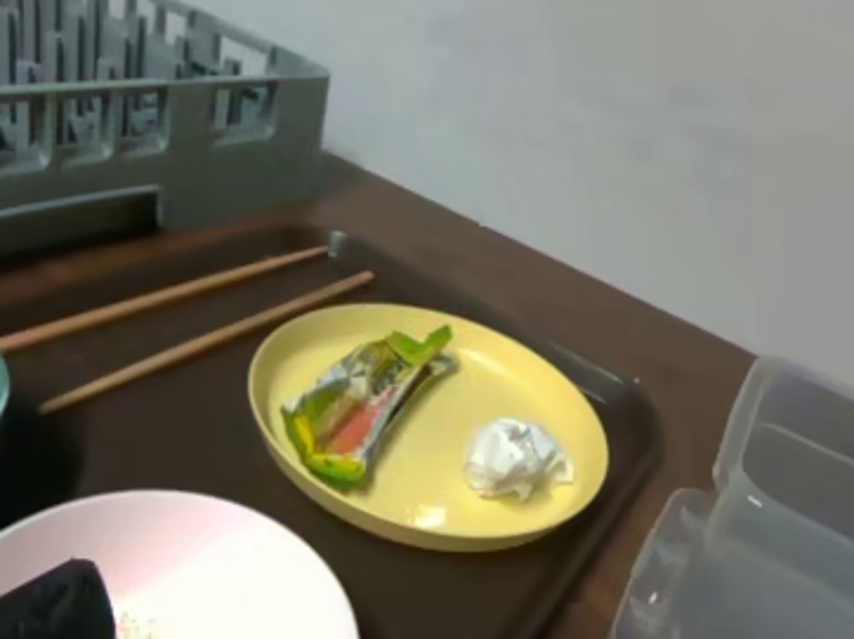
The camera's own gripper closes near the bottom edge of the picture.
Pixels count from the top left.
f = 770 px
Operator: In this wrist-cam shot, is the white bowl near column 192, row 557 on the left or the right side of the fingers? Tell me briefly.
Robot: That's left.
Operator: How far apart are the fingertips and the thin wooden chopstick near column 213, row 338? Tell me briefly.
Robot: About 0.346 meters straight-line.
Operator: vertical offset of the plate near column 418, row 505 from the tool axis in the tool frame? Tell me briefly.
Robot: Move the gripper 0.140 meters down.
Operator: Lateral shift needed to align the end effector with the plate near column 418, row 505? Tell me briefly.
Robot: Roughly 0.026 meters left.
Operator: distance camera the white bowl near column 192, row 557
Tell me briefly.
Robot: Around 0.255 meters.
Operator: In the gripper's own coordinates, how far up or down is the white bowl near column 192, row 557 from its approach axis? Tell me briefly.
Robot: It's 0.100 meters down in the gripper's frame.
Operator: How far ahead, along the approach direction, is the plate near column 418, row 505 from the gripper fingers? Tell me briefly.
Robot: Roughly 0.215 meters ahead of the tips.
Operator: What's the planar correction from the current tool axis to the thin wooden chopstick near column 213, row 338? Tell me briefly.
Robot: The gripper should go 0.141 meters left and 0.095 meters down.
